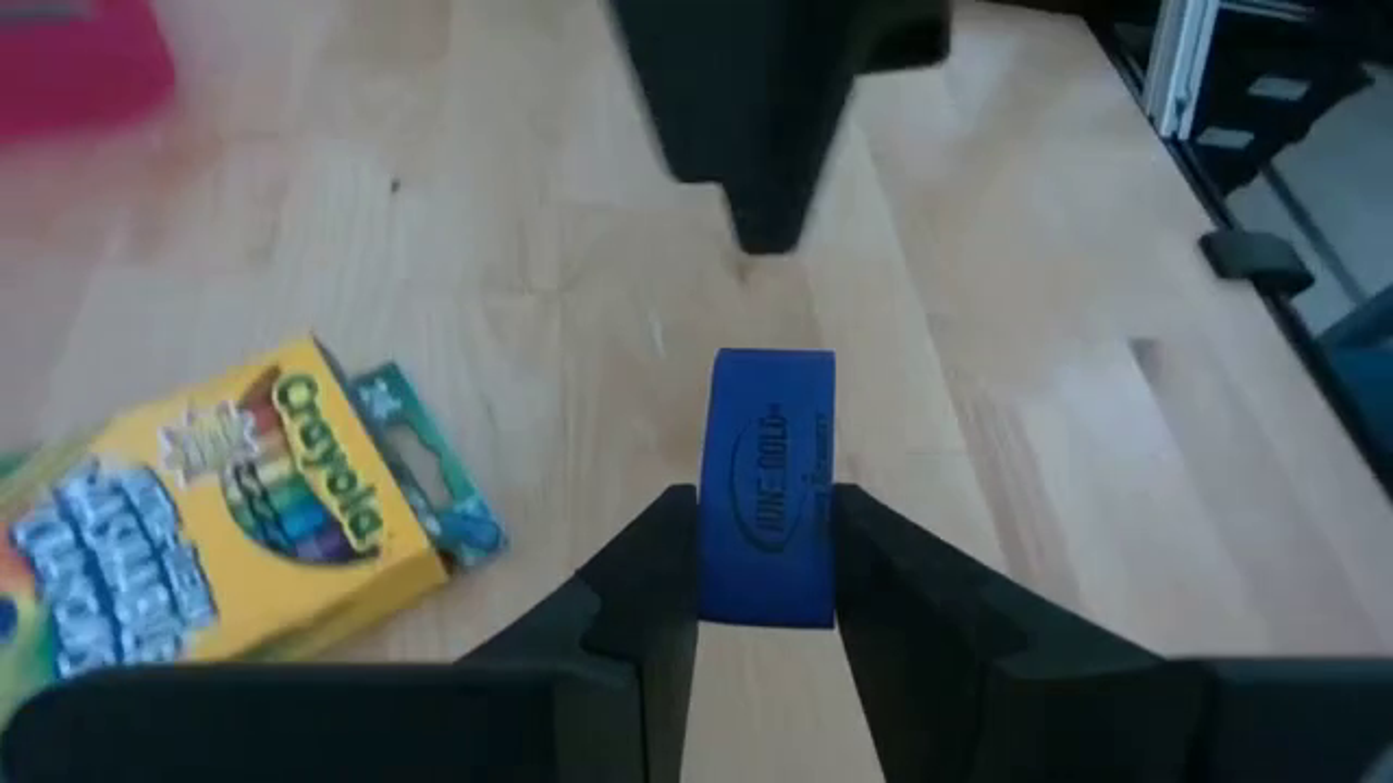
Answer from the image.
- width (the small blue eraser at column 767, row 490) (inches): 0.8
